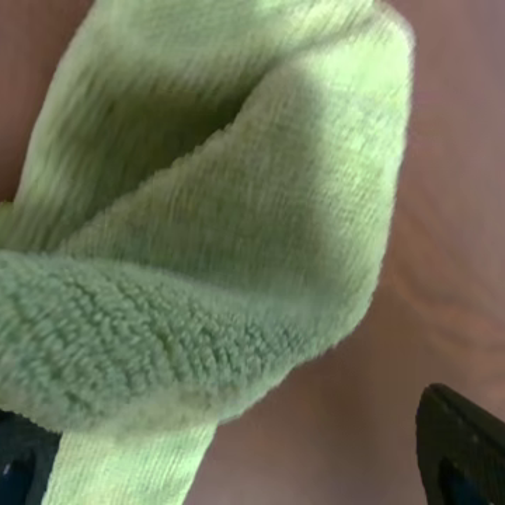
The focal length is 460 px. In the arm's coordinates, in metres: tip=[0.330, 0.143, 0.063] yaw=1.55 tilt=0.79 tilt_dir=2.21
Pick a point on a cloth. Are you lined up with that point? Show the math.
Cloth: pixel (58, 314)
Where the gripper would land, going straight down: (95, 355)
Error right in the picture ≈ -0.032 m
Error up in the picture ≈ 0.022 m
Picture right, in the arm's axes = (cos(yaw), sin(yaw)) = (cos(1.55), sin(1.55)) = (0.021, 1.000)
Picture up, in the arm's axes = (-sin(yaw), cos(yaw)) = (-1.000, 0.021)
Move = error right × picture right + error up × picture up = -0.032 × (0.021, 1.000) + 0.022 × (-1.000, 0.021) = (-0.023, -0.032) m
New position = tip + move = (0.330, 0.143) + (-0.023, -0.032) = (0.307, 0.111) m
Length of the move = √((-0.023)² + (-0.032)²) = 0.039 m
Lined up (within 0.02 m)? 0.039 ≥ 0.02, so no
